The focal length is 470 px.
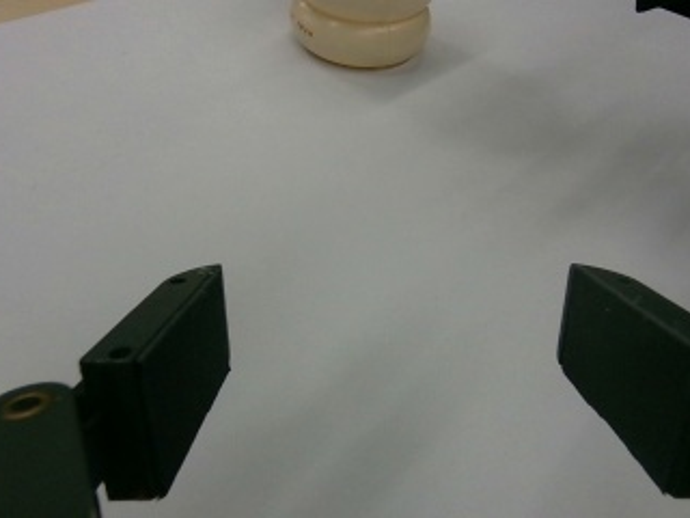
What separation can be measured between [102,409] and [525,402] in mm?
163

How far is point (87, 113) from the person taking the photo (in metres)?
0.272

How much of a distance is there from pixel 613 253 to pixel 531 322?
74 millimetres

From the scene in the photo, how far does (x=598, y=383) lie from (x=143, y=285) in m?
0.177

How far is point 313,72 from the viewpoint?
327 millimetres

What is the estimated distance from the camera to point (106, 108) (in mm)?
277

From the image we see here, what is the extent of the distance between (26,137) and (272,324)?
0.178m

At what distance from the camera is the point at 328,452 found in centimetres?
16.7

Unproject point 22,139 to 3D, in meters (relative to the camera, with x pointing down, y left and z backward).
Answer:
(-0.064, 0.172, -0.252)

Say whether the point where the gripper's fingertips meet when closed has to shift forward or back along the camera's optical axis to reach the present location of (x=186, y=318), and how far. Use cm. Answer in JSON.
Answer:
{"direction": "back", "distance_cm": 3.2}

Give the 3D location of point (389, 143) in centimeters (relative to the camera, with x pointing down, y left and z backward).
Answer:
(-7.0, -2.7, -28.4)

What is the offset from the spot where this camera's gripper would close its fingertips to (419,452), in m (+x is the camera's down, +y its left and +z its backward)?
(0.063, -0.014, -0.056)

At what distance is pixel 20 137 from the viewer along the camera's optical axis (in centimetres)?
25.4

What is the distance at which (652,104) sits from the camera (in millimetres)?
347

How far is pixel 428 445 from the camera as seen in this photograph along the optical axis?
0.562 feet

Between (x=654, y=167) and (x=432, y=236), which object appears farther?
(x=654, y=167)

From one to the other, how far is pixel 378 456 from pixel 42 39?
338 mm

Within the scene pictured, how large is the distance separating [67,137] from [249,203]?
11.1 centimetres

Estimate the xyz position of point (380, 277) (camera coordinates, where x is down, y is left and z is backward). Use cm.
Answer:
(0.9, -1.7, -21.9)

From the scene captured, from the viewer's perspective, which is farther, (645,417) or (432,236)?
(432,236)

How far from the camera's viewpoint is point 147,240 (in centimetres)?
21.8

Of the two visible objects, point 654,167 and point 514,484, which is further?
point 654,167

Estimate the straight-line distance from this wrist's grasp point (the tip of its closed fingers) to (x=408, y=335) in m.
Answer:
0.092

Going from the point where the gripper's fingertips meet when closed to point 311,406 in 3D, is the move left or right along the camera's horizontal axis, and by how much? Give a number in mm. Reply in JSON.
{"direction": "left", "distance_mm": 25}

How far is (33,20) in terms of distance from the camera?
0.329 m

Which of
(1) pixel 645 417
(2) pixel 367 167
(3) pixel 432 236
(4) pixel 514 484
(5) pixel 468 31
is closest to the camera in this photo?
(1) pixel 645 417

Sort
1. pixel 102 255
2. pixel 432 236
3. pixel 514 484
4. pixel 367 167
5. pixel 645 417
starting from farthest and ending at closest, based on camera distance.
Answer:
pixel 367 167
pixel 432 236
pixel 102 255
pixel 514 484
pixel 645 417
